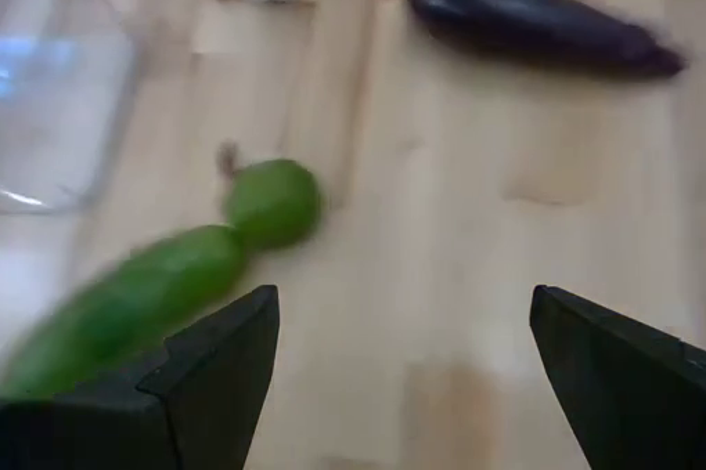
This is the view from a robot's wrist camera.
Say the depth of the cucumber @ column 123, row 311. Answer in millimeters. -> Depth: 224 millimeters.
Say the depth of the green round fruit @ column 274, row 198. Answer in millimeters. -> Depth: 226 millimeters.
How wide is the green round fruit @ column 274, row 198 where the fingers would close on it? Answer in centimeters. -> My estimate is 5.0 centimeters.
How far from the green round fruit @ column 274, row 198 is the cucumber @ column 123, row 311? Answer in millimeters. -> It's about 95 millimeters.
